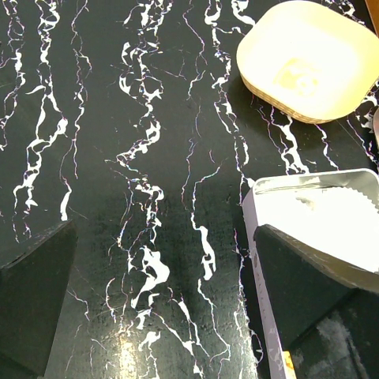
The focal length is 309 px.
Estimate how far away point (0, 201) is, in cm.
32.5
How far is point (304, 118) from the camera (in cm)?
32.6
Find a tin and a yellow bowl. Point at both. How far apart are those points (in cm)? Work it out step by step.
Tin: at (257, 205), depth ≈ 26.4 cm
Yellow bowl: at (313, 58), depth ≈ 36.9 cm
Difference across the image ≈ 19.9 cm
Depth difference = 36.9 - 26.4 = 10.5 cm
Distance = sqrt(difference across the image^2 + depth difference^2) = sqrt(19.9^2 + 10.5^2) = 22.5 cm
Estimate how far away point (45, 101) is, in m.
0.365
